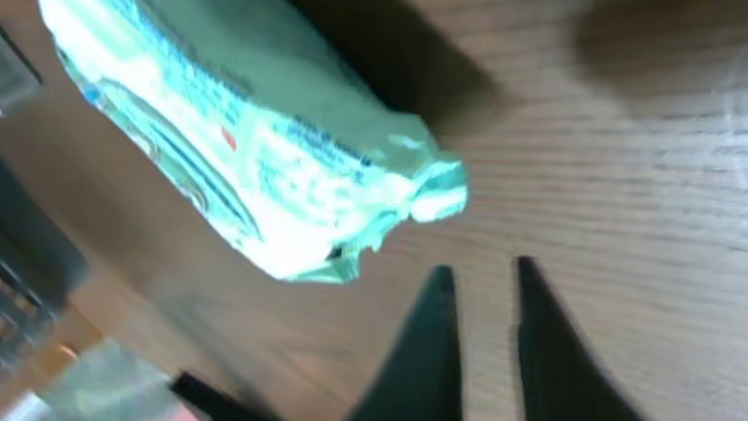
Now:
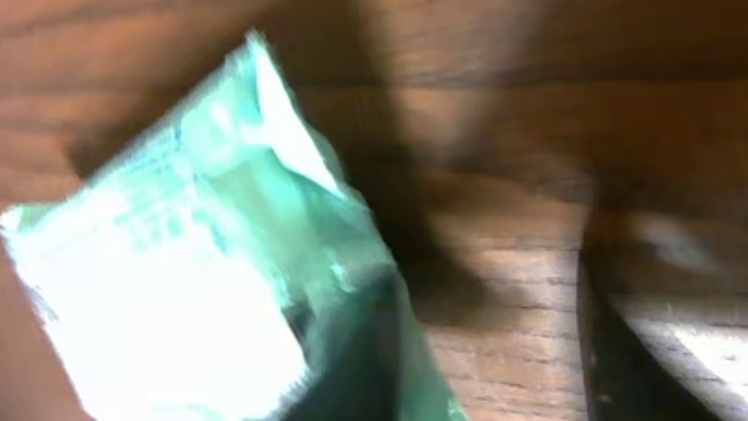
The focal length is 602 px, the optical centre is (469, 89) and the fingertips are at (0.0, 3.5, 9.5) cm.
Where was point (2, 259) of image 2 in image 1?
[48, 51]
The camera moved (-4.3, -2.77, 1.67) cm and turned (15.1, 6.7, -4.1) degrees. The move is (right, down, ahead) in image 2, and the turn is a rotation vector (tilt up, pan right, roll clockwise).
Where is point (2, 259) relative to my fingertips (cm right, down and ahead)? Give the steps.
In image 1: (48, 51)
Lens distortion: small
Without the rotation = (48, 51) rotated by (-15.1, -6.7, 4.1) degrees = (-75, 179)
Shift in y = 179 − 259 = -80 px
Pixels from centre = 179 − 89 = 90 px
Depth = (focal length × move down − pixels from centre × move ahead) / shift = (602 × (-2.77) − 90 × 1.67) / (-80) = (-1667.54 − 150.3) / (-80) = -1817.84 / (-80) = 22.7 cm
Right of the camera ≈ -17.8 cm
Down from the camera ≈ 6.5 cm
From the fingertips = (right, down, depth) − fingertips = (-17.8, 6.5, 22.7) − (0.0, 3.5, 9.5) = (-17.8, 3.0, 13.2) cm
Between the fingers? no
